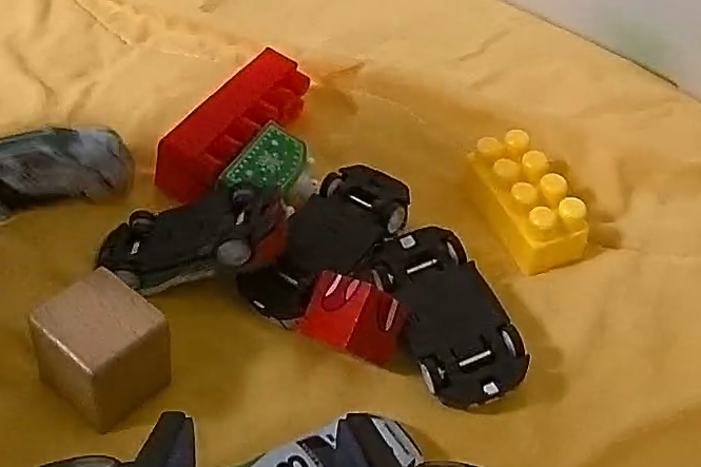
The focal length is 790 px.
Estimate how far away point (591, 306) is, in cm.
22.9
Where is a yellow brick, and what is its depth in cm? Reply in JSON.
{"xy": [534, 198], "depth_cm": 23.9}
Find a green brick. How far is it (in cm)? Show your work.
Pixel: (266, 161)
Opposite edges: (245, 148), (293, 196)
Size in pixels = √((293 - 245)² + (196 - 148)²) = 68 px
Actual size ≈ 2.2 cm
Depth = focal length · actual size / size in pixels = 790 · 2.2 / 68 = 25.6 cm
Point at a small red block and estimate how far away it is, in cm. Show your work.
Pixel: (350, 316)
Opposite edges: (310, 297), (398, 335)
Size in pixels = √((398 - 310)² + (335 - 297)²) = 96 px
Actual size ≈ 2.7 cm
Depth = focal length · actual size / size in pixels = 790 · 2.7 / 96 = 22.2 cm
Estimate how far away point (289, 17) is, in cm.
35.0
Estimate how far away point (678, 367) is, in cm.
21.0
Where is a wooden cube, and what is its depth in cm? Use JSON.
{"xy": [99, 346], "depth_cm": 19.6}
